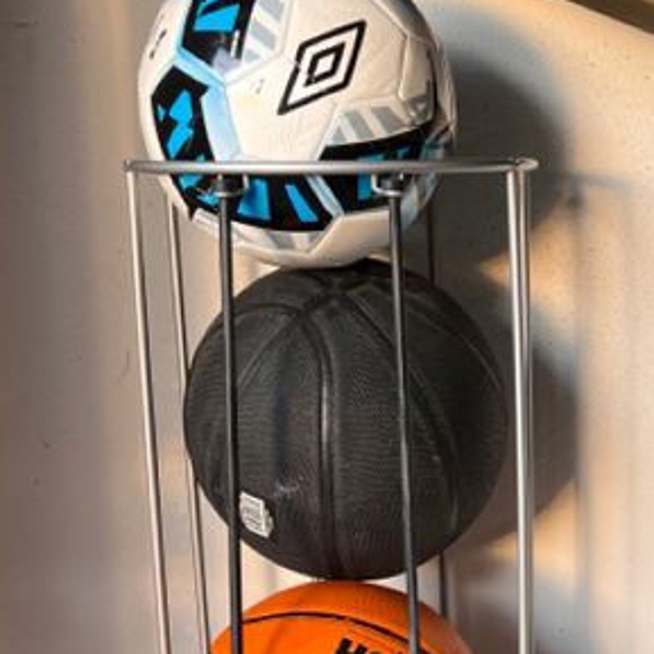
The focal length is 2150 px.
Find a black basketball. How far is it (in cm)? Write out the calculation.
Position in the image: (347, 419)
Edges: (193, 358), (496, 478)
Span in the image = √((496 − 193)² + (478 − 358)²) = 326 px
Real span ≈ 23.8 cm
Depth = focal length × real span / span in the image = 2150 × 23.8 / 326 = 157.0 cm
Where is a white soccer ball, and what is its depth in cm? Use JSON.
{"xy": [295, 98], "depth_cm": 150.5}
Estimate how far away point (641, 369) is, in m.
1.791
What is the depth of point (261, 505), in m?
1.572
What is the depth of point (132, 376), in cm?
181.3
